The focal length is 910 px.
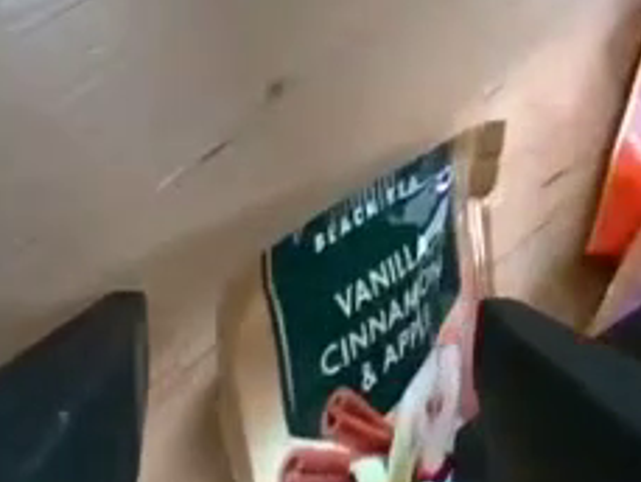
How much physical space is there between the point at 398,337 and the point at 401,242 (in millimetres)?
13

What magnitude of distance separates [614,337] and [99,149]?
0.087 meters

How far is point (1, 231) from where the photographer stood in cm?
9.7

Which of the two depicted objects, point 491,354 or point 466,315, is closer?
point 491,354

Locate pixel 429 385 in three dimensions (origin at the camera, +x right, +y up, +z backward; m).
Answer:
(0.016, -0.021, -0.138)

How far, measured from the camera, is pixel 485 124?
14.3 cm

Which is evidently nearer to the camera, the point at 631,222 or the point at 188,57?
the point at 188,57

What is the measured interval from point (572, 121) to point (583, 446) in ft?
0.279

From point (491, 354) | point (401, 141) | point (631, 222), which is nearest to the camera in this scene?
point (491, 354)

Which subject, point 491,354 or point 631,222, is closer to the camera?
point 491,354

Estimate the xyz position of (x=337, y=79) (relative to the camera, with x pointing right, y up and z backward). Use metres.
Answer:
(0.002, 0.022, -0.122)

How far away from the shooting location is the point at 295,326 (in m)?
0.118

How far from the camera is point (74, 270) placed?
10.3 centimetres

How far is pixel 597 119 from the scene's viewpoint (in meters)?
0.161

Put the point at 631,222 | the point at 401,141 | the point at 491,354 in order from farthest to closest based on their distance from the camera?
the point at 631,222 → the point at 401,141 → the point at 491,354

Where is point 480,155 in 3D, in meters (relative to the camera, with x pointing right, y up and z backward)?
(0.025, 0.014, -0.144)

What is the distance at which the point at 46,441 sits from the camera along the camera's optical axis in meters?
0.067

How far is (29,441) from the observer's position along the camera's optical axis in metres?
0.067

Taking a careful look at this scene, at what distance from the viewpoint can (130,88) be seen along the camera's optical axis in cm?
10.3

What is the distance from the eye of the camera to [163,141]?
0.107 m

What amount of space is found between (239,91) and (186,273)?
0.94 inches

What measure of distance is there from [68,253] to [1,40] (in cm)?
2.5
